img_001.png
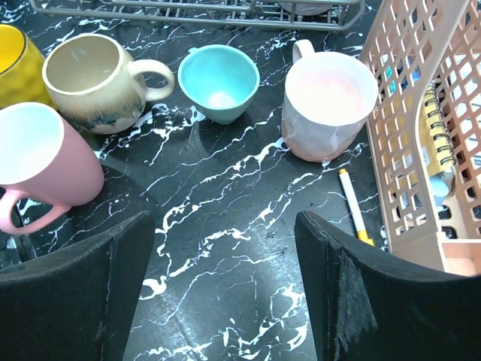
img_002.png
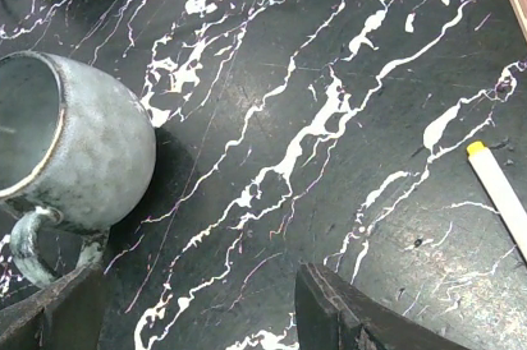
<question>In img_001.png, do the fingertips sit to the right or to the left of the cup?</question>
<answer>Right</answer>
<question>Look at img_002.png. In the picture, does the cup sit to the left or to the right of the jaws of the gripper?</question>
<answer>Left</answer>
